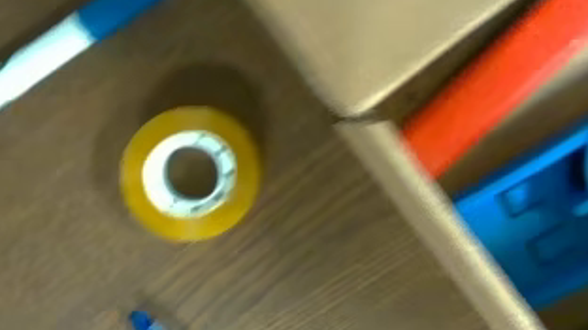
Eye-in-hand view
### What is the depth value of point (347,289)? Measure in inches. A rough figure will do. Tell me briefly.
Somewhere near 11 inches.

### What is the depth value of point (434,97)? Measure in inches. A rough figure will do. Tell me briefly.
Somewhere near 9 inches.

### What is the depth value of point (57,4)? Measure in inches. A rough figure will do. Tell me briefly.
Somewhere near 10 inches.

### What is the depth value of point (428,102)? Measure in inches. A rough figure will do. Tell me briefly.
Somewhere near 9 inches.

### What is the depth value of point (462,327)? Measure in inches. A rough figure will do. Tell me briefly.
Somewhere near 11 inches.

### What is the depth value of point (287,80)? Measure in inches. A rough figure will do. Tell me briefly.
Somewhere near 10 inches.

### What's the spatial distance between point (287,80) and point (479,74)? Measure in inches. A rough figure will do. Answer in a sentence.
It comes to 3 inches.

